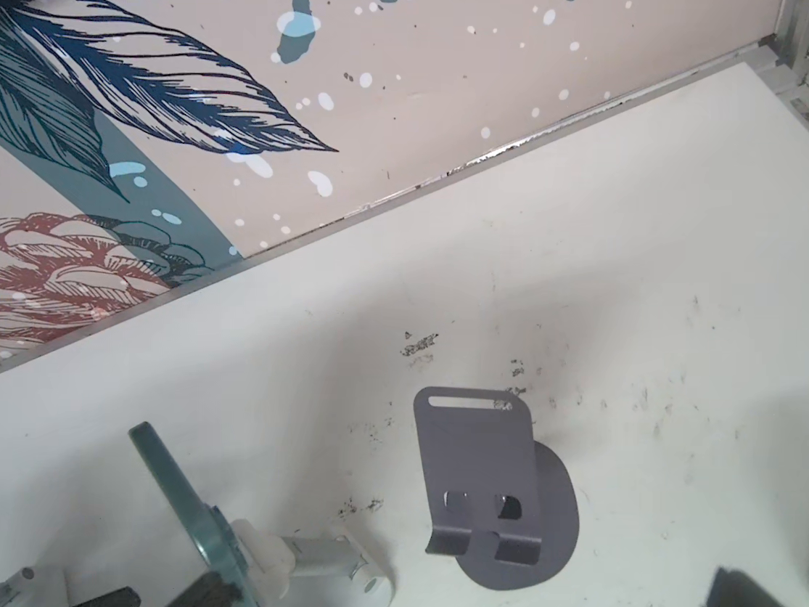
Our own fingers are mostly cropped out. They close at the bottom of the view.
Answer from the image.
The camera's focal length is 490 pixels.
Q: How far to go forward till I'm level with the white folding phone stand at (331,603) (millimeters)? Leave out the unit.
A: 134
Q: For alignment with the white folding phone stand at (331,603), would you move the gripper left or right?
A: left
